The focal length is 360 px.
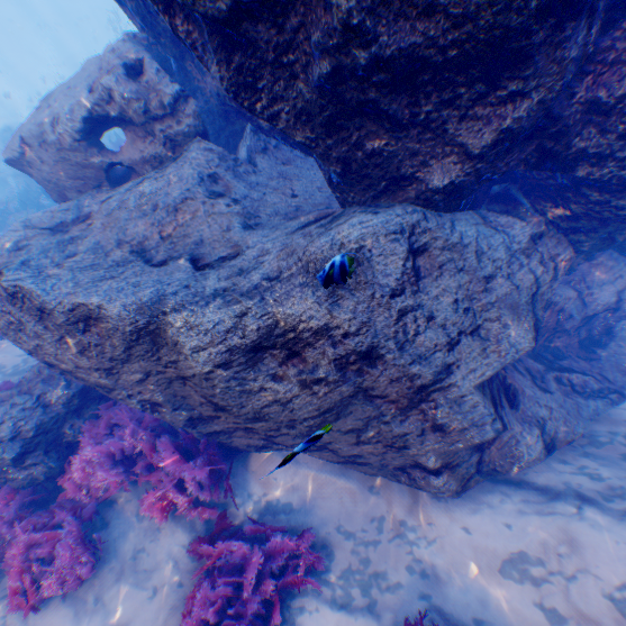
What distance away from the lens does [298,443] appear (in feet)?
17.2

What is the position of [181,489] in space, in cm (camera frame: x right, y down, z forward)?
(-195, 261, 516)

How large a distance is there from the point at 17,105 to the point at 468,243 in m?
53.4

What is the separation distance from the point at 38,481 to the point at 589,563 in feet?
24.1

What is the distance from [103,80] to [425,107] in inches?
179

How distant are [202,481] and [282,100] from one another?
496 centimetres

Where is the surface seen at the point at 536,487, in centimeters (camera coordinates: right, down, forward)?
(292, 229, 483)

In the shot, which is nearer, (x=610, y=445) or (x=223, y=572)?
(x=223, y=572)

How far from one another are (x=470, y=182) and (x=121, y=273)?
4.09 m

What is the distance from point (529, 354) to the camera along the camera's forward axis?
679cm

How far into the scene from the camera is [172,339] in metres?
3.97

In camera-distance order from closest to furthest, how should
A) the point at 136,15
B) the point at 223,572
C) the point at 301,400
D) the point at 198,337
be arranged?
the point at 198,337 → the point at 301,400 → the point at 223,572 → the point at 136,15

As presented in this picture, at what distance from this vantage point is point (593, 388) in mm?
6293

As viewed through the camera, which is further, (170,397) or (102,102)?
(102,102)

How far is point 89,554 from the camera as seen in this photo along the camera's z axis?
4.59 meters

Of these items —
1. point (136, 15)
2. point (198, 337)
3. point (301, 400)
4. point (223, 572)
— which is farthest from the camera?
point (136, 15)

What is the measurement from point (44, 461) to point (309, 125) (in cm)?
606

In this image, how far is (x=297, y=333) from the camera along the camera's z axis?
386 cm

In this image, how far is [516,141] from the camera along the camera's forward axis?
3.81 metres

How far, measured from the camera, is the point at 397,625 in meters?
3.99

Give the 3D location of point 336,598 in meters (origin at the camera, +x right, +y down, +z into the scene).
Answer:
(0.28, 3.49, 4.34)

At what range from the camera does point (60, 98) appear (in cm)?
573

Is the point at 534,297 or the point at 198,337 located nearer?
the point at 198,337
